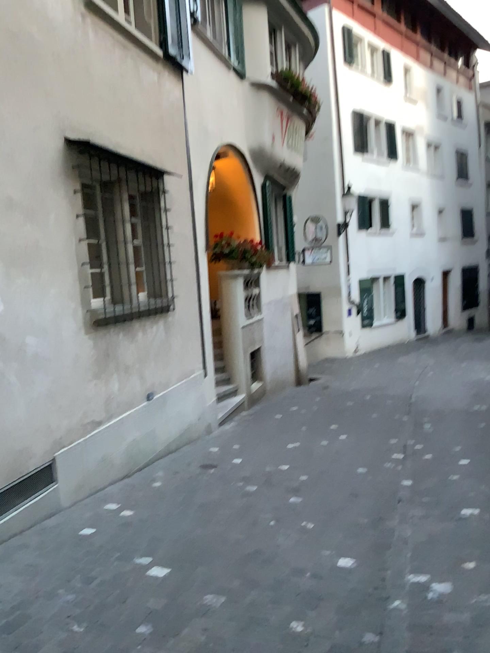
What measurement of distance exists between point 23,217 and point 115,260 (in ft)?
3.84

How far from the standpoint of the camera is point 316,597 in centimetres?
275

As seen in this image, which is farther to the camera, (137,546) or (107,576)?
(137,546)

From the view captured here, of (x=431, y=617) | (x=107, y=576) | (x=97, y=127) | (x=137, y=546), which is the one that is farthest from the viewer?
(x=97, y=127)

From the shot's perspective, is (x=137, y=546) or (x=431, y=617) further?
(x=137, y=546)

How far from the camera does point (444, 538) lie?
3.52 meters

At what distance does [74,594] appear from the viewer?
8.95ft

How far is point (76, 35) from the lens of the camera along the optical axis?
4438 mm

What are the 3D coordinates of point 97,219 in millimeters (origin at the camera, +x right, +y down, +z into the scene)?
(-1228, -836, 4547)

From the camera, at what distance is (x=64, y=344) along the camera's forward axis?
4.09 metres

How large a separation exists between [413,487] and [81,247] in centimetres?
339

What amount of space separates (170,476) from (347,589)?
7.67 feet

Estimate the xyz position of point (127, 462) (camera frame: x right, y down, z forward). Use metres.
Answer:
(-1.05, 1.29, 4.93)

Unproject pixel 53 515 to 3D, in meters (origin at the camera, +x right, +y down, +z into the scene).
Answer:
(-1.35, 1.39, 3.87)

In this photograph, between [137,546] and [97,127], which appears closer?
[137,546]

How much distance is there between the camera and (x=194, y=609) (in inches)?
103

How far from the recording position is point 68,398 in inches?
163

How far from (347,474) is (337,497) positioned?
0.63 m

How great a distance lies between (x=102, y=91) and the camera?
4.72 metres

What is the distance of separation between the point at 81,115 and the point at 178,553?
341cm

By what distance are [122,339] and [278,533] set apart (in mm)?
2274

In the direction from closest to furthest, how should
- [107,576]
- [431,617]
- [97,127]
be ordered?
[431,617] < [107,576] < [97,127]

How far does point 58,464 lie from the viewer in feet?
13.0
